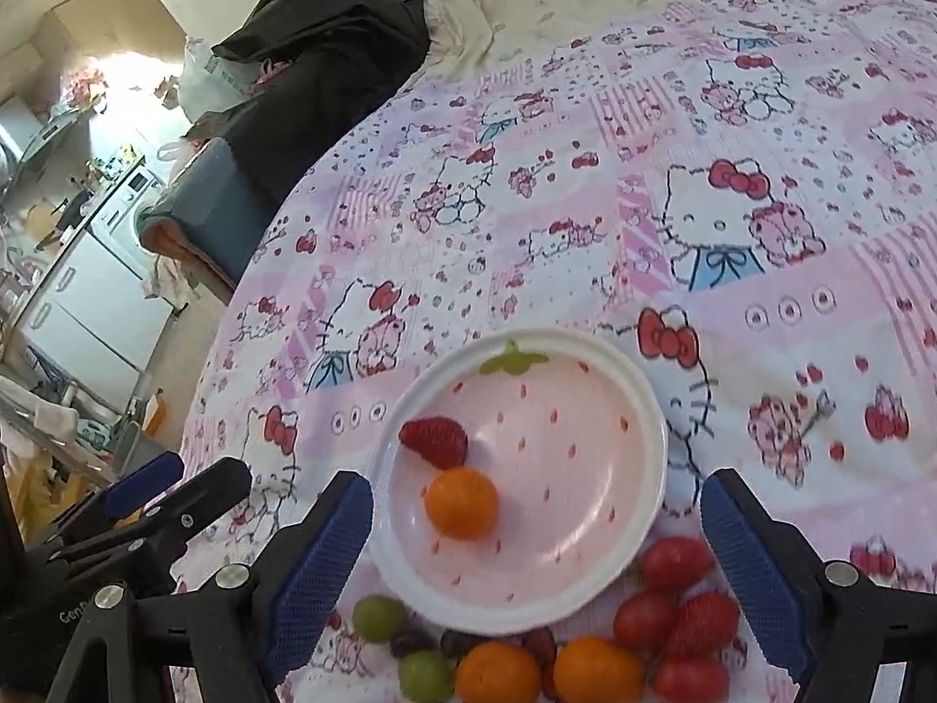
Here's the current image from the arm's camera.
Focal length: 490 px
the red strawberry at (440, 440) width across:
4 cm
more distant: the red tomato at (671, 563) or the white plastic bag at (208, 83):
The white plastic bag
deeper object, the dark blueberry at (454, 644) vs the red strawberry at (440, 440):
The red strawberry
